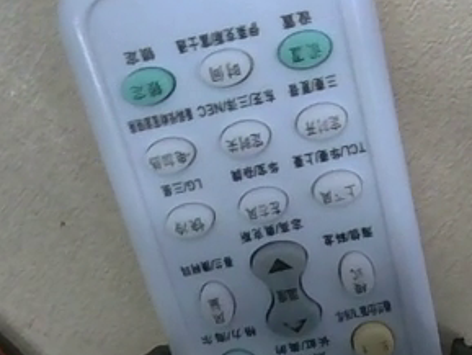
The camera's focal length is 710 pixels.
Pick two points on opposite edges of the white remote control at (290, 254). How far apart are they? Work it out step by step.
Real size ≈ 4.7 cm
Edge pixels: (148, 290), (415, 224)
Size in the image = sqrt((415 - 148)^2 + (290 - 224)^2) = 275 px
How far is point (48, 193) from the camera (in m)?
0.140
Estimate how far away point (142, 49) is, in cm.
10.7
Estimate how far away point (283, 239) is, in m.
0.118
